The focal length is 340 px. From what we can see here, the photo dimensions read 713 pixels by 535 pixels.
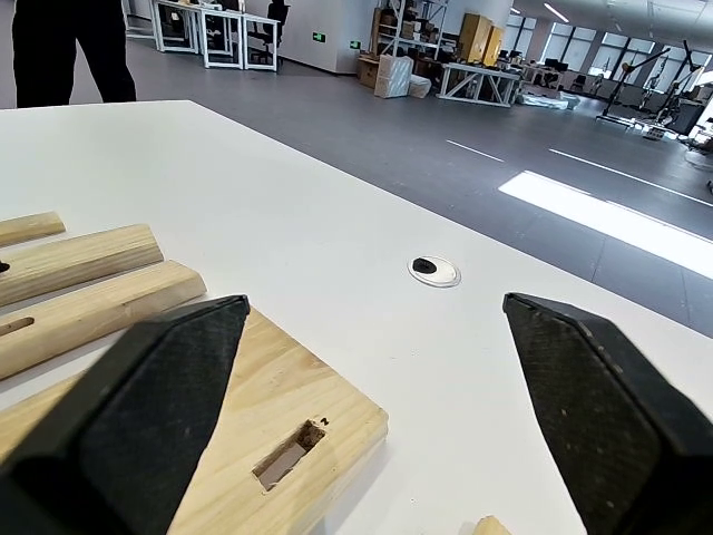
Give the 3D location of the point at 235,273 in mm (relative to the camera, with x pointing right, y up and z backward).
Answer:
(-125, 10, -314)

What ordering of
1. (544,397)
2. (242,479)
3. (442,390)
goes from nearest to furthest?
1. (544,397)
2. (242,479)
3. (442,390)

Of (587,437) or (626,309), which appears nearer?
(587,437)

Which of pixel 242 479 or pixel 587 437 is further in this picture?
pixel 242 479

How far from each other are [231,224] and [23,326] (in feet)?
0.67

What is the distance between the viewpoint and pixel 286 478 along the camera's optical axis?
6.24 inches

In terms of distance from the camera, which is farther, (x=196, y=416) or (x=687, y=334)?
(x=687, y=334)

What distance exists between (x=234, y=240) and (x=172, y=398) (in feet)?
1.04

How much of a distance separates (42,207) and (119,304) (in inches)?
8.81

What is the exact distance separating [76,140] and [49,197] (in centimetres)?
19.4

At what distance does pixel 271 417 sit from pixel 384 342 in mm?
115

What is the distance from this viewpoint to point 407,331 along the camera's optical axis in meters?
0.29

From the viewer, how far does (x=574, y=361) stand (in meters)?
0.07

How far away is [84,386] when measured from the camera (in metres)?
0.05

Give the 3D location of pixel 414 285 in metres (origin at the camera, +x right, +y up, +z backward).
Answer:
(0.046, -0.001, -0.341)

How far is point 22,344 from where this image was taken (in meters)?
0.20

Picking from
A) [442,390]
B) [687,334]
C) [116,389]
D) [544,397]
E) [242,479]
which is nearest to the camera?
[116,389]

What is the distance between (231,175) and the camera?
1.585ft

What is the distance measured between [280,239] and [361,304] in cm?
13.2

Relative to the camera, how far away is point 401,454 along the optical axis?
0.667 feet

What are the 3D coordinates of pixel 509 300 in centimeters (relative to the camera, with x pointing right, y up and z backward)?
(4.1, -0.5, -10.0)

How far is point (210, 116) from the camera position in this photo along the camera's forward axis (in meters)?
0.69

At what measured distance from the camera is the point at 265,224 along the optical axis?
1.286 ft
